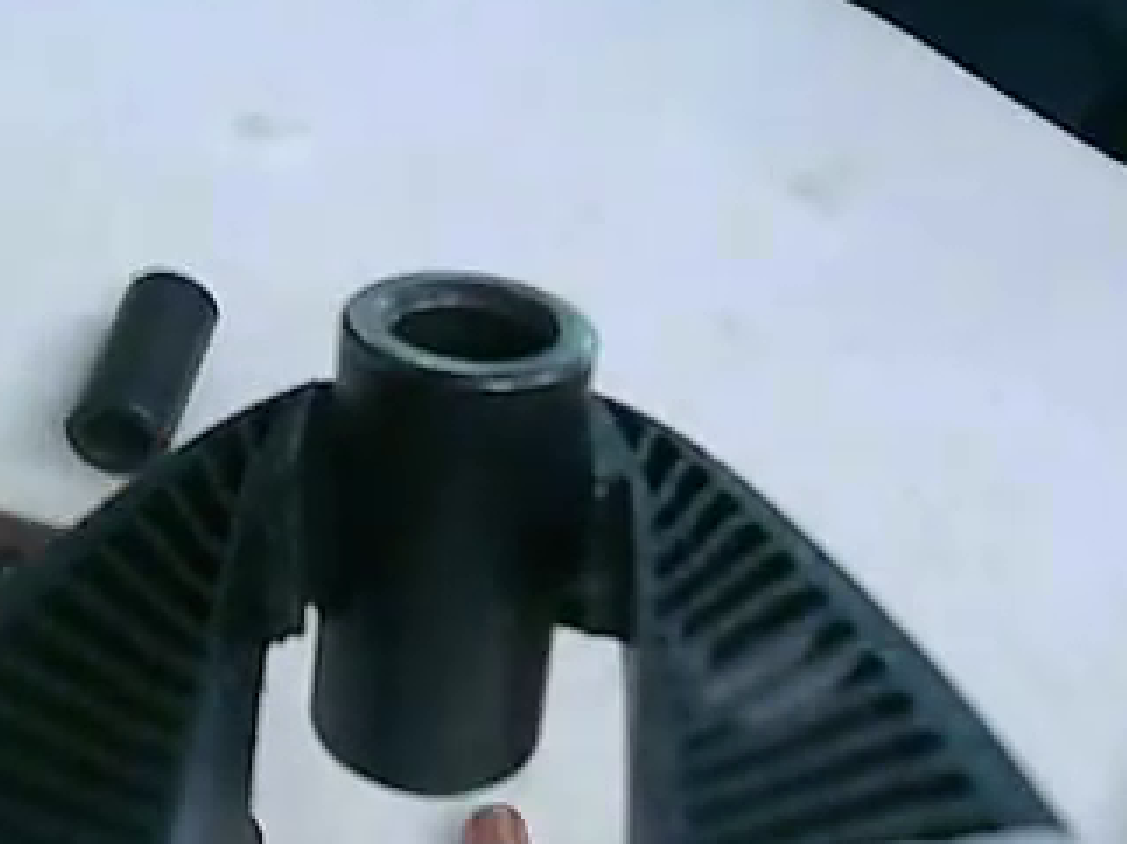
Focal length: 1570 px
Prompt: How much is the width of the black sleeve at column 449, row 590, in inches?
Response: ~0.8 in.

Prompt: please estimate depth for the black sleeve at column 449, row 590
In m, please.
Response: ~0.120 m.

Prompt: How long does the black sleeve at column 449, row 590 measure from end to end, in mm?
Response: ~42 mm.

